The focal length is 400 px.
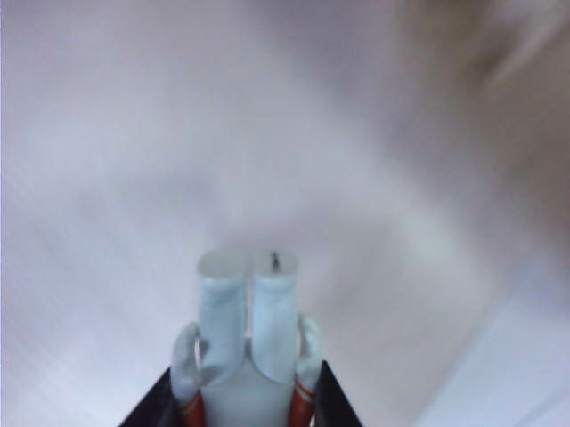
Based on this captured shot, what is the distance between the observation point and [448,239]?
0.462 feet

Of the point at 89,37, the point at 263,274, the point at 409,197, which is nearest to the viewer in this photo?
the point at 263,274

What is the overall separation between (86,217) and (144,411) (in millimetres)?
75

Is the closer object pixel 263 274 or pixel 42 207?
pixel 263 274

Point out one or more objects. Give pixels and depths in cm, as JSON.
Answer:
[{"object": "white doll", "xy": [246, 342], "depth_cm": 9.1}]

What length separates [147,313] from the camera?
0.467 feet

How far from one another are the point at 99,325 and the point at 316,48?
118 millimetres

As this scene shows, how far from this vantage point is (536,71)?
0.126 meters

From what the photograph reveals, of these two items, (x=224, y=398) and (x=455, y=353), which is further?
(x=455, y=353)

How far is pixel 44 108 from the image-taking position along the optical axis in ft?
0.396

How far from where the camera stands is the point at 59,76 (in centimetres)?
11.8

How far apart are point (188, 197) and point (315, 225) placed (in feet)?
0.141

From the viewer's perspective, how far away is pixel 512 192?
0.137 meters

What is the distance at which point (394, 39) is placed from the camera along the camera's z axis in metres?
0.120

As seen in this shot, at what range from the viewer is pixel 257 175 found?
0.428 feet

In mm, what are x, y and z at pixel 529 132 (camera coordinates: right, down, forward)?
(77, -26, 131)

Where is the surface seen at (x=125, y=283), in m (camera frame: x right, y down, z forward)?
(-0.056, 0.024, 0.139)
